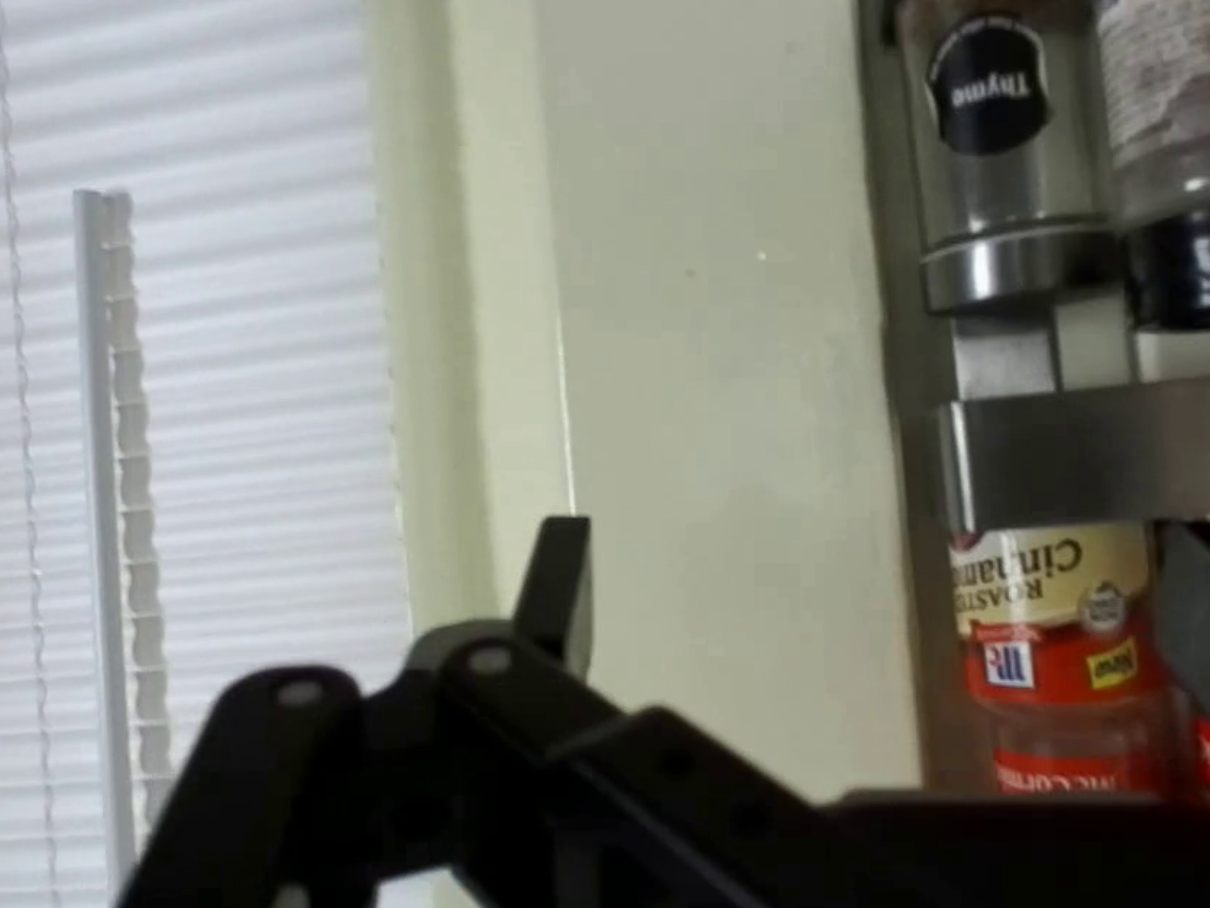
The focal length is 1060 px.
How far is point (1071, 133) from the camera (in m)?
0.221
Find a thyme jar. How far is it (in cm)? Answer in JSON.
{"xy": [995, 104], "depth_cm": 22.5}
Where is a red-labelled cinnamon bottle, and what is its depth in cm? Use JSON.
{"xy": [1061, 652], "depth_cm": 22.3}
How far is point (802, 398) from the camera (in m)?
0.261
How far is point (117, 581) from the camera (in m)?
0.424
